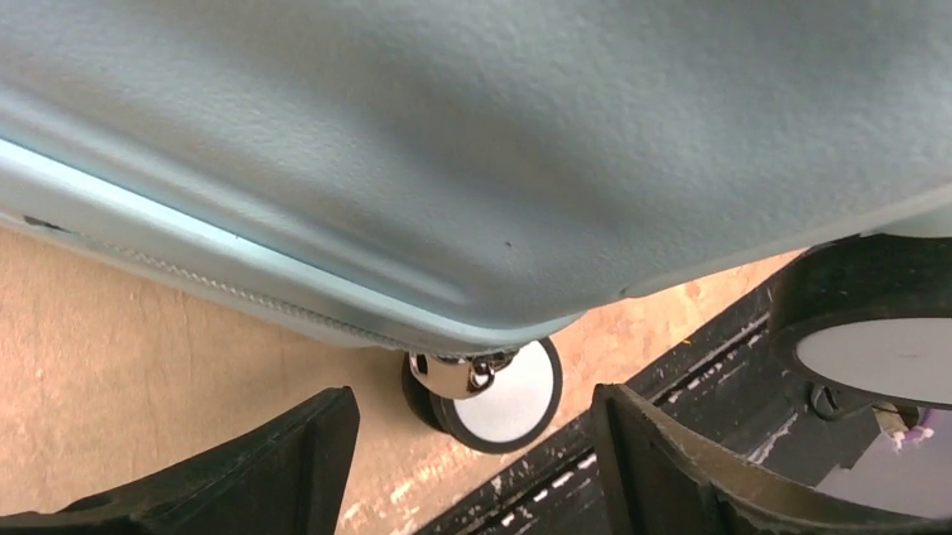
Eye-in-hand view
Prompt: the wheel near (494, 420) less than 3.5 cm from the end effector fingertips
Reply YES or NO.
Response: NO

